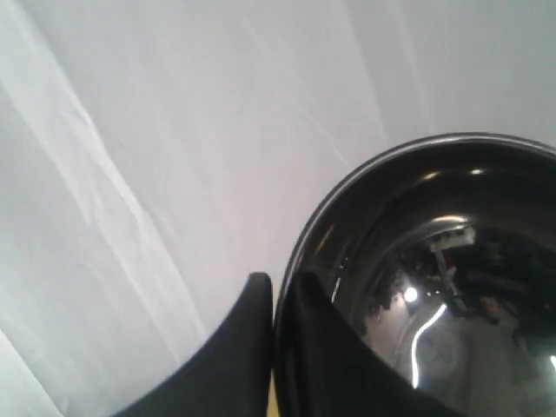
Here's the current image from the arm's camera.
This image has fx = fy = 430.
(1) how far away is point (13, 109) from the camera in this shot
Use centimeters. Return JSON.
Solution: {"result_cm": 41}
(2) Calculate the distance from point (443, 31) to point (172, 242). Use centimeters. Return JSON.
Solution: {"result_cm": 34}
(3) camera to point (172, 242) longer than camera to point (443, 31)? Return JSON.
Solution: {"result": true}
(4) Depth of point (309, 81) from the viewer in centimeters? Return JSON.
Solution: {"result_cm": 38}
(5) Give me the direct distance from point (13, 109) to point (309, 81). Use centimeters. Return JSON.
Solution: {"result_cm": 28}
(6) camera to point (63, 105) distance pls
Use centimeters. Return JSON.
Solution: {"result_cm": 41}
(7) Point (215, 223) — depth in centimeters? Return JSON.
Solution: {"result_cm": 46}
